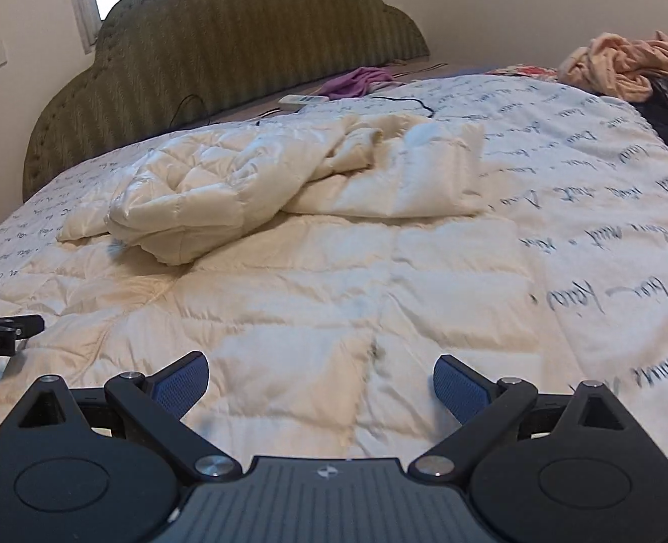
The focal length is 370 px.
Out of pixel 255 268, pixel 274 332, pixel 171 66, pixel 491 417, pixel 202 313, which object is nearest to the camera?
pixel 491 417

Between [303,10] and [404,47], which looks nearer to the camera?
[303,10]

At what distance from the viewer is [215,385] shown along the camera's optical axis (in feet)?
0.592

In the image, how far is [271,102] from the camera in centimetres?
126.4

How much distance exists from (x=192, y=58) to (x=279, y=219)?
1.169 metres

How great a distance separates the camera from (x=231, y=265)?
0.267 metres

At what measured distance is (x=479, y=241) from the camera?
23.1 centimetres

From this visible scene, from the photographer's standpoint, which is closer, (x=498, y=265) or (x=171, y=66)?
(x=498, y=265)

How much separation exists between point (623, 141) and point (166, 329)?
0.500 meters

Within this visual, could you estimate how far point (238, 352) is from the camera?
194 millimetres

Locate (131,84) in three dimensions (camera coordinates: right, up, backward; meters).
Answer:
(-0.677, 0.627, -1.007)

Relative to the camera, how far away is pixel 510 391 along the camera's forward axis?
8.3 centimetres

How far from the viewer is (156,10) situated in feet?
3.125

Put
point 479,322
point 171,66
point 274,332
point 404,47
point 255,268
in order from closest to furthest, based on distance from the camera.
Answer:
point 479,322 → point 274,332 → point 255,268 → point 171,66 → point 404,47

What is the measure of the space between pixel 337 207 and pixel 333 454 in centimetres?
20.4

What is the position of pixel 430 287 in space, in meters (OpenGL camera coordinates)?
(0.055, -0.009, -0.207)

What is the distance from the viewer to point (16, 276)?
14.31 inches

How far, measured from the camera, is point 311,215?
12.17 inches

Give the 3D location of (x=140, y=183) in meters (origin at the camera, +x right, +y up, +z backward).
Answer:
(-0.166, 0.075, -0.285)

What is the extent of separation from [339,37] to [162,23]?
83.5 cm

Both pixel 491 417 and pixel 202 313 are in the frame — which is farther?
pixel 202 313

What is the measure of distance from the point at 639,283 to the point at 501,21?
2.009m

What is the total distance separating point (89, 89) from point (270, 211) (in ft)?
3.641
